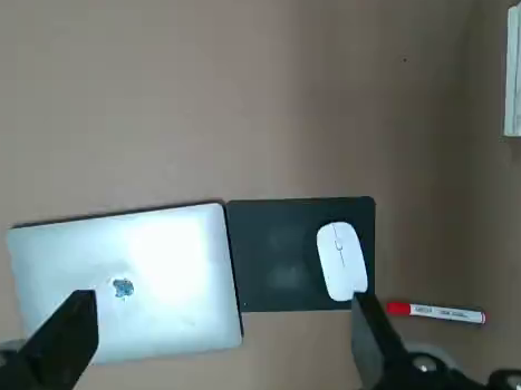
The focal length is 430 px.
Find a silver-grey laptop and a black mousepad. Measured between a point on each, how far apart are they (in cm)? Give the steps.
Silver-grey laptop: pixel (155, 267), depth ≈ 60.1 cm
Black mousepad: pixel (272, 232), depth ≈ 60.4 cm
Gap across the image ≈ 17.0 cm
Depth gap = 60.4 - 60.1 = 0.3 cm
Straight-line distance = sqrt(gap across the image^2 + depth gap^2) = sqrt(17.0^2 + 0.3^2) = 17.0 cm
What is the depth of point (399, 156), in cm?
59.6
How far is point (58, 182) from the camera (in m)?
0.598
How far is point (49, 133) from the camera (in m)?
0.591
